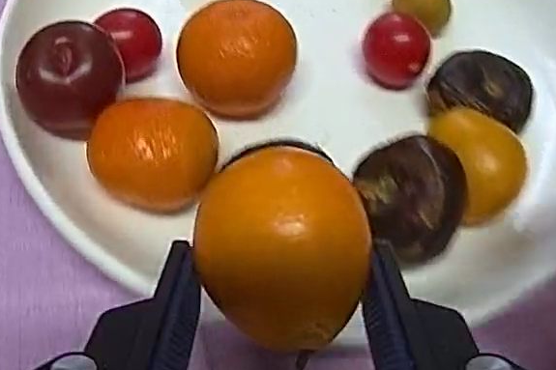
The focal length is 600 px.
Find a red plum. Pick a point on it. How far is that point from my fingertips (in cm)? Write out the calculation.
Where the fingertips would meet: at (277, 268), depth ≈ 13.1 cm
Red plum: at (67, 76), depth ≈ 18.9 cm
Forward = object depth − fingertip depth = 18.9 − 13.1 = 5.8 cm
Right of the fingertips ≈ -7.0 cm
Down from the fingertips ≈ -4.7 cm
Straight-line distance = √(forward² + right² + down²) = √(5.8² + (-7.0)² + (-4.7)²) = 10.2 cm
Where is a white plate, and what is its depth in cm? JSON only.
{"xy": [56, 213], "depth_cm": 16.6}
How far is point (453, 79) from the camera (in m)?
0.227
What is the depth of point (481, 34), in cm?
28.1
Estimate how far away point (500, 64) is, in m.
0.236
